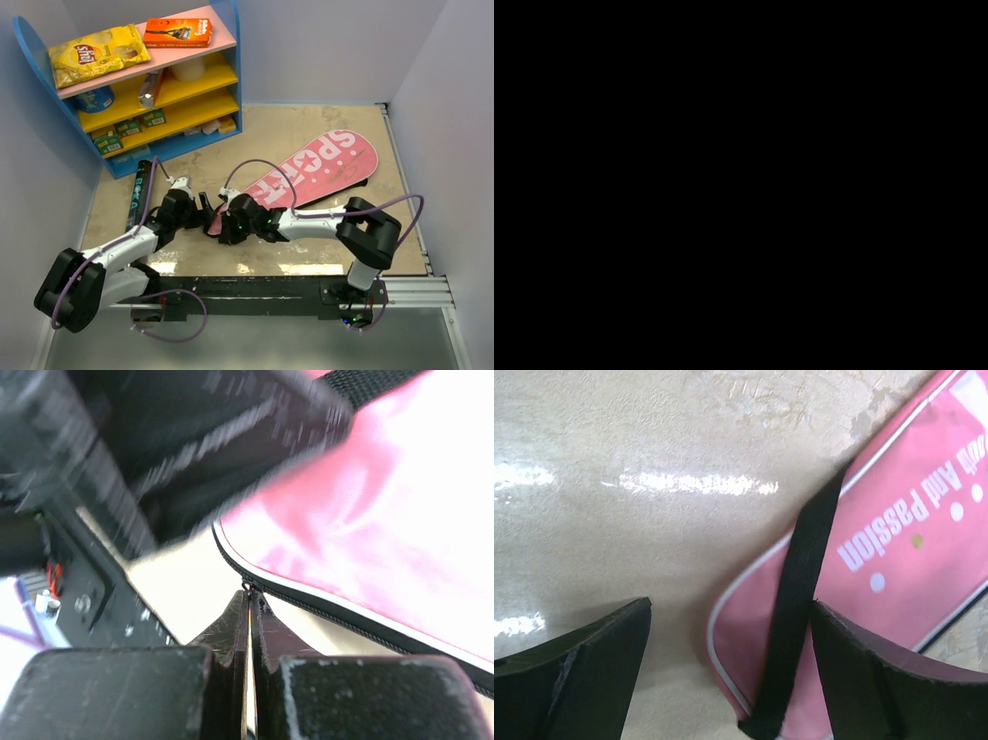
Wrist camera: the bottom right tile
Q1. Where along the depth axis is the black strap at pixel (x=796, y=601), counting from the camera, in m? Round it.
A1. The black strap at pixel (x=796, y=601) sits about 0.16 m away.

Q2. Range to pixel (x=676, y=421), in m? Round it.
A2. 0.15 m.

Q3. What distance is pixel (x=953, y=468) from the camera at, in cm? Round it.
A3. 19 cm, roughly.

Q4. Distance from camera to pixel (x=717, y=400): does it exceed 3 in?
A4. yes

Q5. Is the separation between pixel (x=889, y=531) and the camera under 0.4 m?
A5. yes

